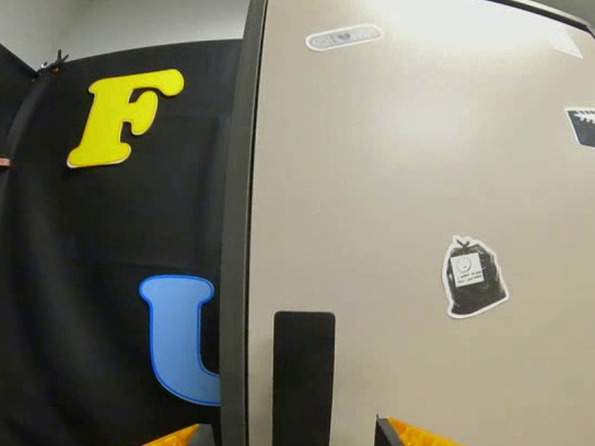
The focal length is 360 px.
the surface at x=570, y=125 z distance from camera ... 19.8 cm
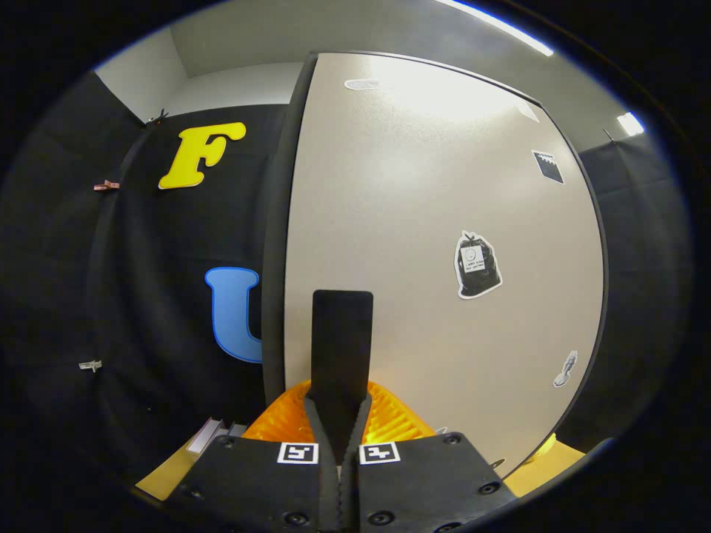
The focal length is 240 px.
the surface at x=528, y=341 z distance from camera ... 15.1 cm
